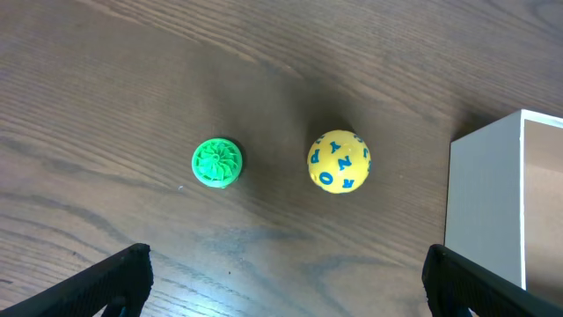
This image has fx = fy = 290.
In three-dimensional space, how far apart are the spot at (18,202) and the spot at (317,279) (centimetres)? About 32 centimeters apart.
what is distance of the green rosette toy at (216,163) to the camera
Use centimetres. 29 centimeters, roughly.
How long would a straight line from the yellow ball at (339,162) to the green rosette toy at (216,163) be (centimetres)? The distance is about 12 centimeters.
